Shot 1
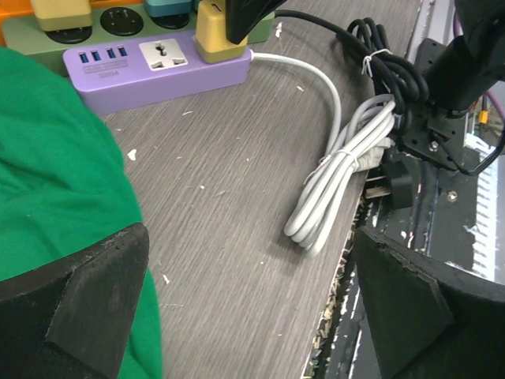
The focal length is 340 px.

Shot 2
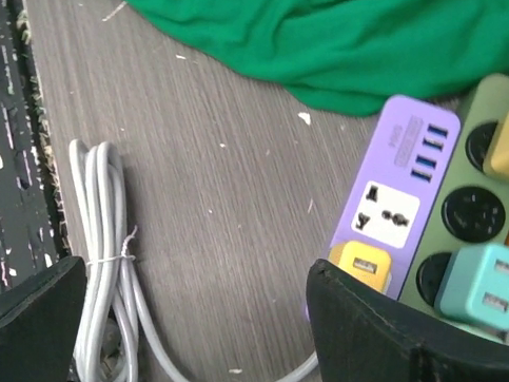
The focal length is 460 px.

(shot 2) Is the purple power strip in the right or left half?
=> Right
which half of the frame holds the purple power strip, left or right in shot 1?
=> Left
